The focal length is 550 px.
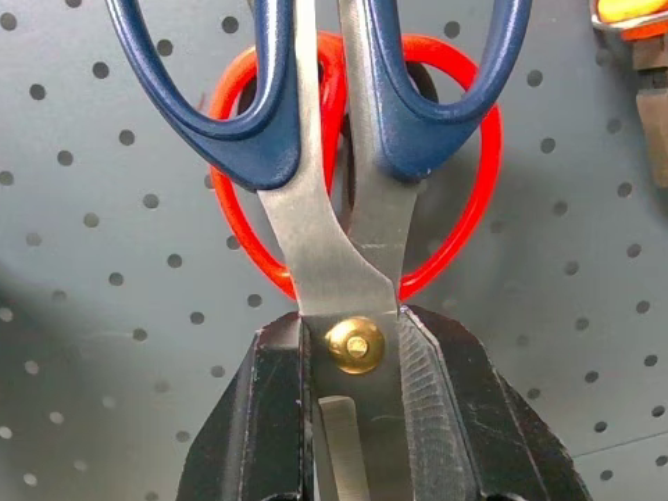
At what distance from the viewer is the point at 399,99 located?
89 millimetres

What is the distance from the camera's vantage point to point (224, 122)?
8.7cm

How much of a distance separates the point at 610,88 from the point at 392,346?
17.2 cm

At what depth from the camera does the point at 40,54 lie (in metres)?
0.205

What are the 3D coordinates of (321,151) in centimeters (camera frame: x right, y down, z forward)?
(-0.2, -1.6, 9.0)

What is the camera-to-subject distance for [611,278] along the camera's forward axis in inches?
9.31

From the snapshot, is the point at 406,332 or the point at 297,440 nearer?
the point at 297,440

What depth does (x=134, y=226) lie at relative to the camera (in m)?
0.220

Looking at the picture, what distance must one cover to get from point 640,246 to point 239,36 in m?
0.183

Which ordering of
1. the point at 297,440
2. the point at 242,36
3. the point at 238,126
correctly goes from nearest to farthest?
the point at 297,440 → the point at 238,126 → the point at 242,36

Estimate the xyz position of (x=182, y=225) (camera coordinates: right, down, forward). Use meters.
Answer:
(-0.062, -0.010, 0.220)

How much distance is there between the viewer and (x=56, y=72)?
0.677ft

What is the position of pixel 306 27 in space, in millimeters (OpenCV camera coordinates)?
(-5, -36, 88)

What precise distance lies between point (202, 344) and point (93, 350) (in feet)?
0.159

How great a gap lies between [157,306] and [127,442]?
7.2 cm

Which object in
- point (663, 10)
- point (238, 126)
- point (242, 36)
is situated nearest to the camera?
point (238, 126)

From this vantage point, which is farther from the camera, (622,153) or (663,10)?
(622,153)

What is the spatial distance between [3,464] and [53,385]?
0.173 ft

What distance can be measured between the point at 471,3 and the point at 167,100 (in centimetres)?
15.9

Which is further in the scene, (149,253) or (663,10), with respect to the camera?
(149,253)

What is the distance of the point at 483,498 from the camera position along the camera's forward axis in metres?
0.060

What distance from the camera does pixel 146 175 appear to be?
216 mm

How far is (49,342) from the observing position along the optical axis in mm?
231
